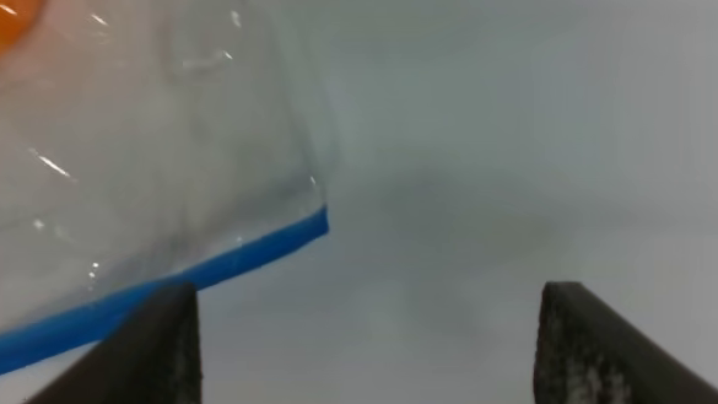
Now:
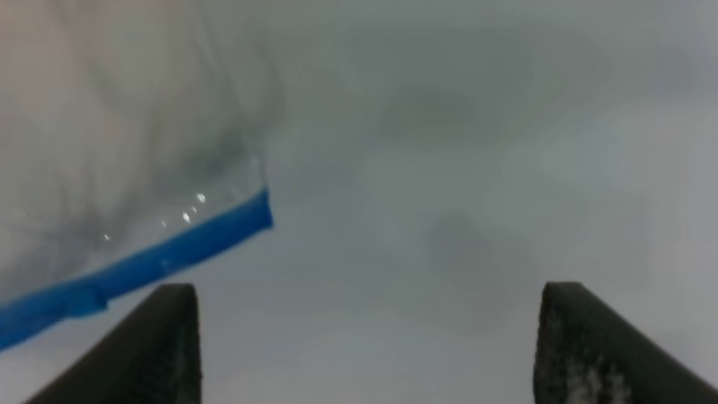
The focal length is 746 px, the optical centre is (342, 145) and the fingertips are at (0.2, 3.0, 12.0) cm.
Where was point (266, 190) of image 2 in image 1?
[326, 207]
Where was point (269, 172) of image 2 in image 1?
[328, 196]
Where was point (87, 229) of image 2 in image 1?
[175, 242]
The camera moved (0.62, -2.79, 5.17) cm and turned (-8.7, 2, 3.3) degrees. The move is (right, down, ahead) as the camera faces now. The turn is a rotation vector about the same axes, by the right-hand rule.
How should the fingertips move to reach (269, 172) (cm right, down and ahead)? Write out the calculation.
In image 1: (328, 196)
Lens distortion: small
With the camera's turn undone = (328, 196) rotated by (8.7, -2, -3.3) degrees = (302, 84)
Disparity in y = 84 − 172 = -88 px
Pixels from centre = 84 − 145 = -61 px
Depth = (focal length × move down − pixels from centre × move ahead) / disparity = (746 × (-2.79) − (-61) × 5.17) / (-88) = (-2081.34 − (-315.37)) / (-88) = -1765.97 / (-88) = 20.1 cm
Right of the camera = (x − centre x) × depth / focal length = (269 − 342) × 20.1 / 746 = -2.0 cm
Down from the camera = (y − centre y) × depth / focal length = (172 − 145) × 20.1 / 746 = 0.7 cm
From the fingertips = (right, down, depth) − fingertips = (-2.0, 0.7, 20.1) − (0.2, 3.0, 12.0) = (-2.2, -2.3, 8.1) cm
Between the fingers? no
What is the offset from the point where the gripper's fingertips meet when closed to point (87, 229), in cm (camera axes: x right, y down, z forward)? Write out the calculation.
In image 1: (175, 242)
Lens distortion: small
With the camera's turn undone = (175, 242) rotated by (8.7, -2, -3.3) degrees = (152, 139)
Disparity in y = 139 − 229 = -90 px
Pixels from centre = 139 − 145 = -6 px
Depth = (focal length × move down − pixels from centre × move ahead) / disparity = (746 × (-2.79) − (-6) × 5.17) / (-90) = (-2081.34 − (-31.02)) / (-90) = -2050.32 / (-90) = 22.8 cm
Right of the camera = (x − centre x) × depth / focal length = (87 − 342) × 22.8 / 746 = -7.8 cm
Down from the camera = (y − centre y) × depth / focal length = (229 − 145) × 22.8 / 746 = 2.6 cm
From the fingertips = (right, down, depth) − fingertips = (-7.8, 2.6, 22.8) − (0.2, 3.0, 12.0) = (-8.0, -0.4, 10.8) cm
Between the fingers? no
